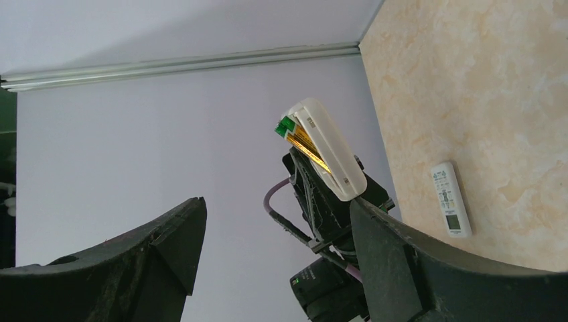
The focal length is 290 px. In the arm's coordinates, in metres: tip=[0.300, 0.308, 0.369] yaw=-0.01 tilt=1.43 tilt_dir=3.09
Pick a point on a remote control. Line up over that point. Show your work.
Remote control: pixel (328, 157)
Where the gripper would land: (334, 196)
Error right in the image ≈ -0.001 m
Error up in the image ≈ 0.028 m
Image right, in the arm's axes = (cos(yaw), sin(yaw)) = (cos(-0.01), sin(-0.01)) = (1.000, -0.010)
Image up, in the arm's axes = (-sin(yaw), cos(yaw)) = (0.010, 1.000)
Move = error right × image right + error up × image up = -0.001 × (1.000, -0.010) + 0.028 × (0.010, 1.000) = (-0.001, 0.028) m
New position = tip + move = (0.300, 0.308) + (-0.001, 0.028) = (0.299, 0.336) m
Distance to move = √((-0.001)² + 0.028²) = 0.028 m
Lined up before the move (within 0.02 m)? 0.028 ≥ 0.02, so no
